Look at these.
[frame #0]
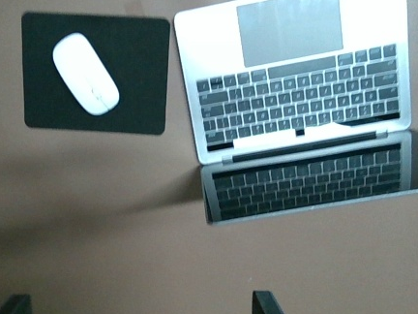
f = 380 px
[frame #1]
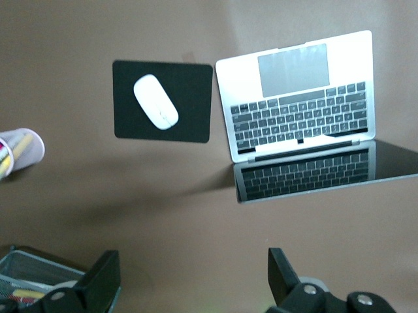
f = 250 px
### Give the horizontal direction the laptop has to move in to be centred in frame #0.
left

